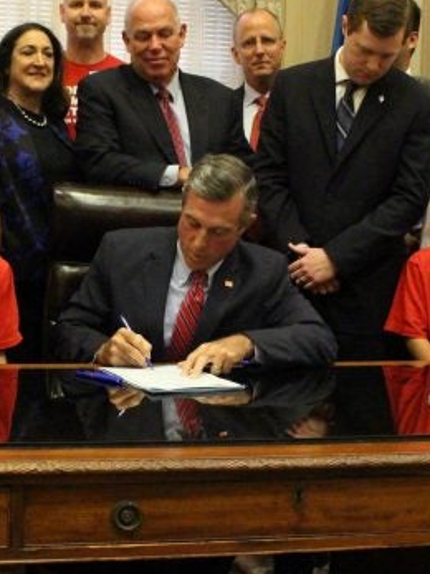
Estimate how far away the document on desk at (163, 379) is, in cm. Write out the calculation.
Endpoints: (114, 380), (238, 382)
Physical size ~ 26.8 cm
Size in the image = sqrt((238 - 114)**2 + (382 - 380)**2) = 124 px
Focal length ~ 1300 px
Distance from the camera = focal length * physical size / size in the image = 1300 * 26.8 / 124 = 281.0 cm
